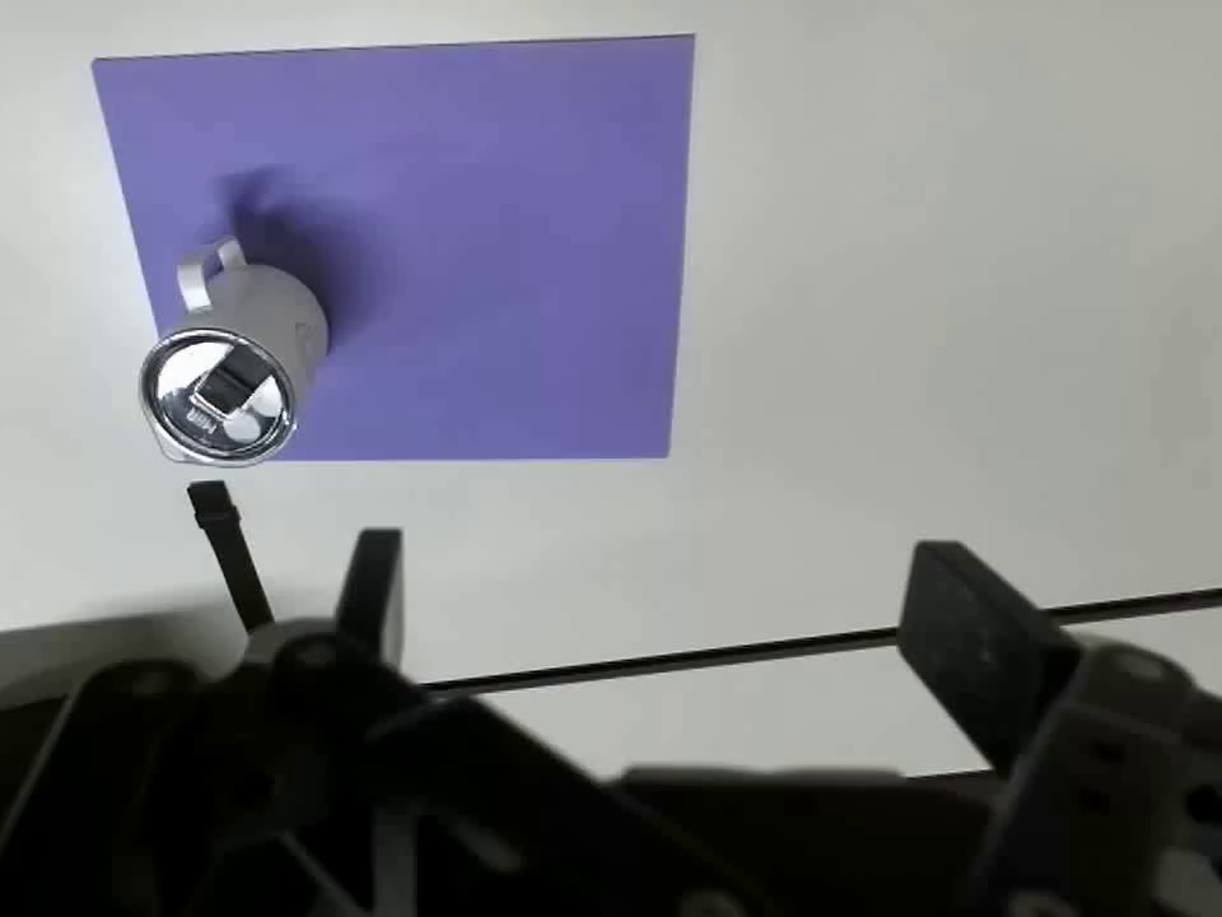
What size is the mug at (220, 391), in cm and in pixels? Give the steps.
Real size ≈ 12.4 cm
Endpoints: (195, 462), (268, 265)
Size in pixels = √((268 - 195)² + (462 - 265)²) = 210 px
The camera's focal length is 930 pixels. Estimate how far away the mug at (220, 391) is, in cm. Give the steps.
Distance = focal length × real size / size in pixels = 930 × 12.4 / 210 = 54.9 cm
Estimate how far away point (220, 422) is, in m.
0.522
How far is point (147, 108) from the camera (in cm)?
52.4
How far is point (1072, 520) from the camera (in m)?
0.650
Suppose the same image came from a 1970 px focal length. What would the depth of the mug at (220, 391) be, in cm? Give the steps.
Distance = focal length × real size / size in pixels = 1970 × 12.4 / 210 = 116.3 cm
